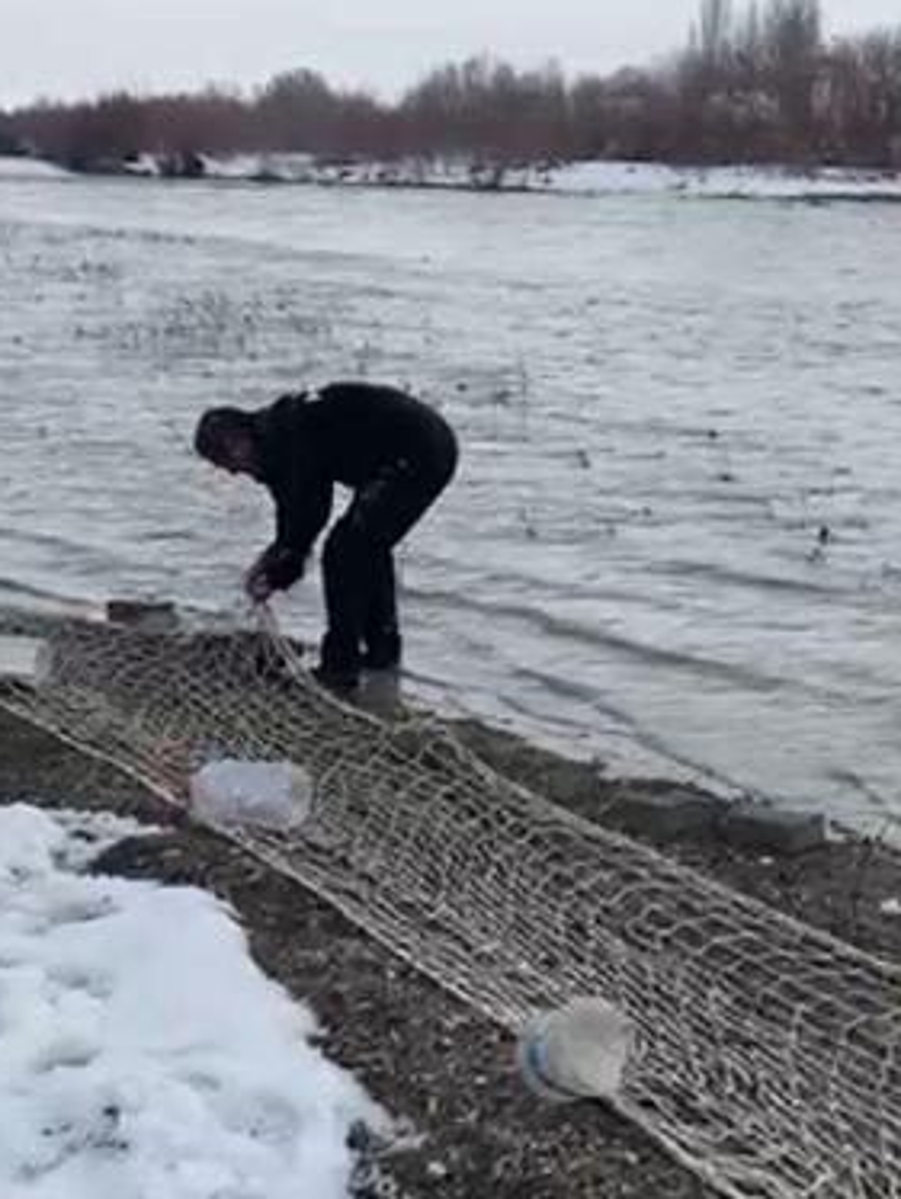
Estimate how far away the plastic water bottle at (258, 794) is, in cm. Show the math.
Endpoints: (188, 791), (312, 798)
Actual size ≈ 40.4 cm
Apparent size = √((312 - 188)² + (798 - 791)²) = 124 px
Focal length ≈ 1990 px
Distance = focal length × actual size / apparent size = 1990 × 40.4 / 124 = 648.4 cm
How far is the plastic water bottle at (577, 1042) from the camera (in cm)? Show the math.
Endpoints: (517, 1046), (636, 1046)
Actual size ≈ 27.3 cm
Apparent size = 636 - 517 = 119 px
Distance = focal length × actual size / apparent size = 1990 × 27.3 / 119 = 456.5 cm
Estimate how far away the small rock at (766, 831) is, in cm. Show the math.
Endpoints: (716, 822), (828, 836)
Actual size ≈ 38.6 cm
Apparent size = √((828 - 716)² + (836 - 822)²) = 113 px
Distance = focal length × actual size / apparent size = 1990 × 38.6 / 113 = 679.8 cm
